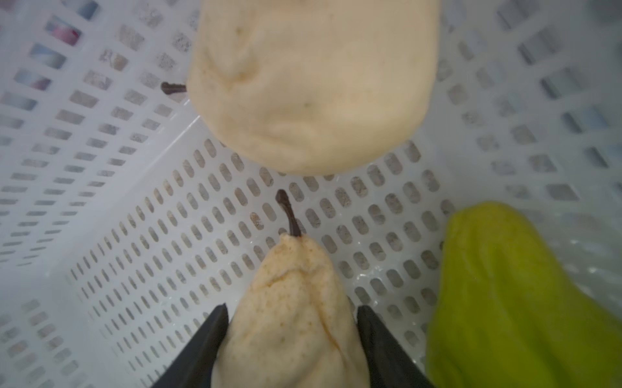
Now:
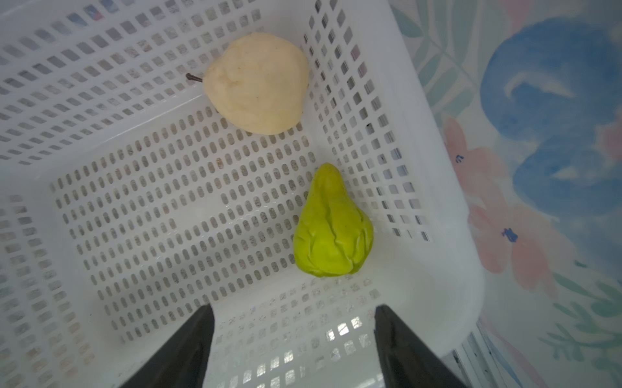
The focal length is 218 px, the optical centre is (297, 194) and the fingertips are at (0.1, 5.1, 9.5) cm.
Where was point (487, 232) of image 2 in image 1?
out of view
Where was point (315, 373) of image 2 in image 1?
out of view
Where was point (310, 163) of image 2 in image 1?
[428, 194]
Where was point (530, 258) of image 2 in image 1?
out of view
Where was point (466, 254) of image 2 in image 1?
out of view
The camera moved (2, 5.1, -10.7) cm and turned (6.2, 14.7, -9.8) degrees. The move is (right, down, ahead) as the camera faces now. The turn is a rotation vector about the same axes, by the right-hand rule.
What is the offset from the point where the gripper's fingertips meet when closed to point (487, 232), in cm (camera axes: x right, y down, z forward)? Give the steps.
Same point in image 1: out of view, so can't triangulate
Depth by eye ≈ 18.3 cm
Right of the camera ≈ 16.0 cm
Down from the camera ≈ 3.0 cm
From the fingertips = (right, down, depth) - fingertips = (16.0, 3.0, 18.3) - (0.1, 5.1, 9.5) = (15.9, -2.1, 8.8) cm
Between the fingers? no
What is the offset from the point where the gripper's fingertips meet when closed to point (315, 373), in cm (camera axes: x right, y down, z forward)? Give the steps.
Same point in image 1: out of view, so can't triangulate
Depth by eye ≈ 14.0 cm
Right of the camera ≈ 1.1 cm
Down from the camera ≈ 10.8 cm
From the fingertips = (right, down, depth) - fingertips = (1.1, 10.8, 14.0) - (0.1, 5.1, 9.5) = (1.0, 5.7, 4.5) cm
Between the fingers? no
